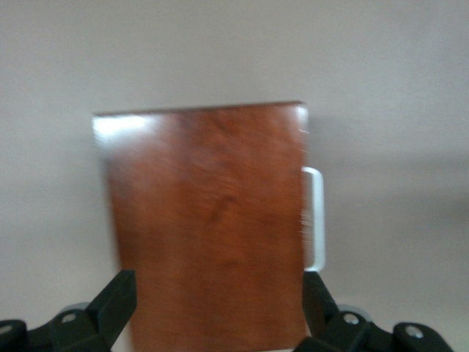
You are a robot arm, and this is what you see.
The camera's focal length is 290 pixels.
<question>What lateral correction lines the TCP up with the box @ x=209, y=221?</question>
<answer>Best guess: 2.6 centimetres to the left.</answer>
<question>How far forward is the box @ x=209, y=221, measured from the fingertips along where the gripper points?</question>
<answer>It's 20.7 centimetres.</answer>
